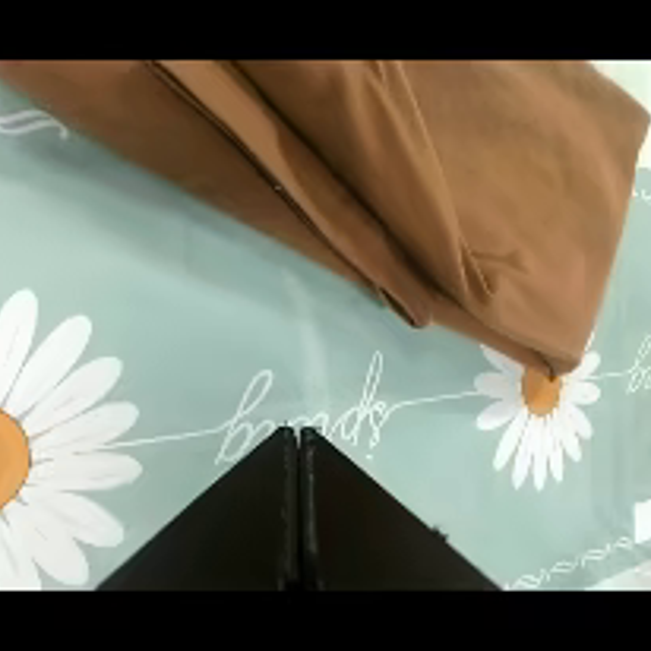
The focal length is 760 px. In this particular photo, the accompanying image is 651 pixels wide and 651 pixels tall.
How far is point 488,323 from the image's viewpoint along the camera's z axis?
370mm

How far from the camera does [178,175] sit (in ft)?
0.970

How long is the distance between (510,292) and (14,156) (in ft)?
0.765

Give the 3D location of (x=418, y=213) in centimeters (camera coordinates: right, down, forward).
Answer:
(4.0, -4.8, 32.5)

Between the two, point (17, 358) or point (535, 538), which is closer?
point (17, 358)

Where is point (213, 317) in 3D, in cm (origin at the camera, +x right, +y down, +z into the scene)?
(-4.5, -0.3, 30.6)

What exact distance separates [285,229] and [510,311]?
0.121 meters

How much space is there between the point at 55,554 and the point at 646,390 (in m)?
0.407

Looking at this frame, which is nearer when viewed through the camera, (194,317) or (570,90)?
(194,317)

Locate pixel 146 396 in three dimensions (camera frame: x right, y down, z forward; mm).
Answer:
(-68, 27, 288)

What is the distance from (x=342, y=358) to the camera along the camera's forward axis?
351 millimetres

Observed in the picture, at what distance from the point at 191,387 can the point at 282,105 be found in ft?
0.395

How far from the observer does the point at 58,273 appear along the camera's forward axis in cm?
26.6

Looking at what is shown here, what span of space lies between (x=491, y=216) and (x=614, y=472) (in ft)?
0.699

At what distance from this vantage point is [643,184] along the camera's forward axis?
51.6 cm

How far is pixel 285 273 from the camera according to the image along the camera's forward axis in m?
0.329

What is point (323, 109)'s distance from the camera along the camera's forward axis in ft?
1.006

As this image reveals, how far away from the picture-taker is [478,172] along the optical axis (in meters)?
0.392

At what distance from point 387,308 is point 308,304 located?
48mm

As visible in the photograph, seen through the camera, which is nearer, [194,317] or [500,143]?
[194,317]

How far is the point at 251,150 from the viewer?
0.309 m
